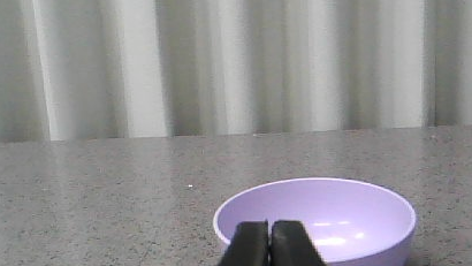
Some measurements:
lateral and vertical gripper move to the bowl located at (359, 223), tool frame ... right by 7 cm, down by 15 cm
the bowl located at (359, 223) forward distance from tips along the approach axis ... 26 cm
